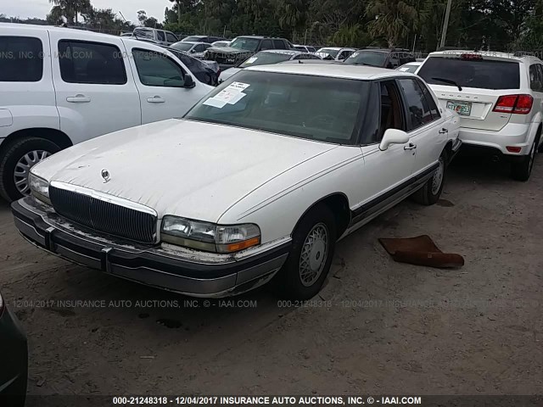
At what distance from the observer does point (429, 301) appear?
12.9ft

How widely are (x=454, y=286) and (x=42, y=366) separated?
3.07 metres

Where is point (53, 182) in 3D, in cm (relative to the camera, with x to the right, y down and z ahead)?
(-142, -14, 337)

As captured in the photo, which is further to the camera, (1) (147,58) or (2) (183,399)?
(1) (147,58)

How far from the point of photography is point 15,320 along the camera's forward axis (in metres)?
2.25

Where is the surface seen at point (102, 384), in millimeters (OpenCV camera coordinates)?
(-930, 995, 2840)

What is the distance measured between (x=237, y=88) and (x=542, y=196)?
177 inches

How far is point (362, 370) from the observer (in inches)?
121

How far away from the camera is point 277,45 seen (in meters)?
20.9

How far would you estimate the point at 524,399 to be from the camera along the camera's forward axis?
115 inches

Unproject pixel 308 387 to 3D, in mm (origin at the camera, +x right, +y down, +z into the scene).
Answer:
(207, 1030, 2898)

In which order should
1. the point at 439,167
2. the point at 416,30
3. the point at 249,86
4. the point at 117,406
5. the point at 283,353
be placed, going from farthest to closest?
1. the point at 416,30
2. the point at 439,167
3. the point at 249,86
4. the point at 283,353
5. the point at 117,406

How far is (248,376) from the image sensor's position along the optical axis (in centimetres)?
297

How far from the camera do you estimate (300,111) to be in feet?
14.0

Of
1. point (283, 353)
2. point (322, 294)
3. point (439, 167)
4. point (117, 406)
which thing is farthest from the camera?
point (439, 167)

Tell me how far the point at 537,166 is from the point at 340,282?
594 centimetres

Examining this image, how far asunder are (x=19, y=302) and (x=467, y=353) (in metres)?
3.02

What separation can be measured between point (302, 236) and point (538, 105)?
5295 mm

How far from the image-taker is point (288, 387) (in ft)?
9.50

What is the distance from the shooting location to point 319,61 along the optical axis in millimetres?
5500

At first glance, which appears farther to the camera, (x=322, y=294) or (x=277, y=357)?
(x=322, y=294)

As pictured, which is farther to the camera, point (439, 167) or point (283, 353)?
point (439, 167)

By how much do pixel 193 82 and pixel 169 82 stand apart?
1.07ft
